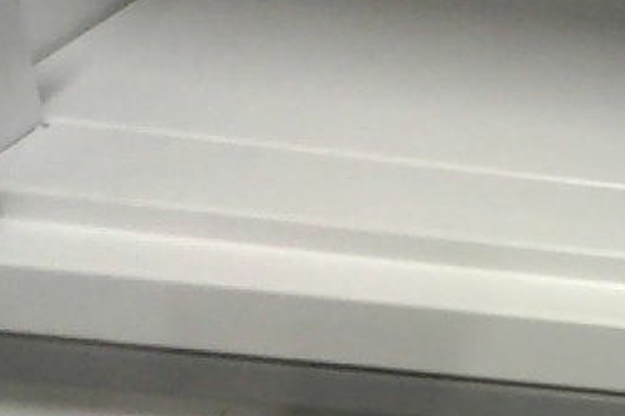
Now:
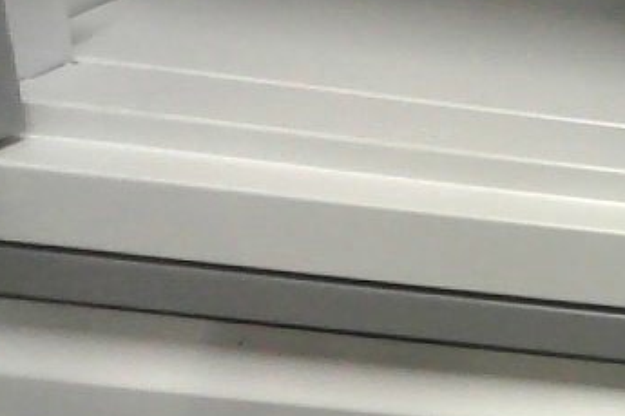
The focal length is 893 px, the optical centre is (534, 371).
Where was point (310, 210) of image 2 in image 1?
[294, 303]
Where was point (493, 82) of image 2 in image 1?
[478, 124]
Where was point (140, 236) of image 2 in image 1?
[119, 325]
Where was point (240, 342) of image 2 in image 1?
out of view
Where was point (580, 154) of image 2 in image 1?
[568, 224]
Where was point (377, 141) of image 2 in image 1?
[361, 216]
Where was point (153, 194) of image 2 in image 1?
[131, 287]
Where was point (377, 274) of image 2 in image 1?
[363, 360]
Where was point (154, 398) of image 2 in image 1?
out of view
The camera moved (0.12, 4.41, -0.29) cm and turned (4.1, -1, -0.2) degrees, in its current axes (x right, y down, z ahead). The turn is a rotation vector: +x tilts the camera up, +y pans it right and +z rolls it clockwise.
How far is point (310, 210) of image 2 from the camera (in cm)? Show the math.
Same point in image 1: (294, 303)
Lens distortion: small
With the camera's turn undone = (294, 303) rotated by (-4.1, 1, 0.2) degrees = (311, 366)
Disparity in y = 366 - 210 = 156 px
Pixels from centre = 366 - 371 = -5 px
Depth = (focal length · move down - pixels from centre · move ahead) / disparity = (893 · 4.41 - (-5) · (-0.29)) / 156 = (3938.13 - 1.45) / 156 = 3936.68 / 156 = 25.2 cm
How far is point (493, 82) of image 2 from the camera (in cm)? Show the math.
Same point in image 1: (478, 124)
Lens distortion: small
With the camera's turn undone = (478, 124) rotated by (-4.1, 1, 0.2) degrees = (495, 192)
Disparity in y = 192 - 82 = 110 px
Pixels from centre = 192 - 371 = -179 px
Depth = (focal length · move down - pixels from centre · move ahead) / disparity = (893 · 4.41 - (-179) · (-0.29)) / 110 = (3938.13 - 51.91) / 110 = 3886.22 / 110 = 35.3 cm
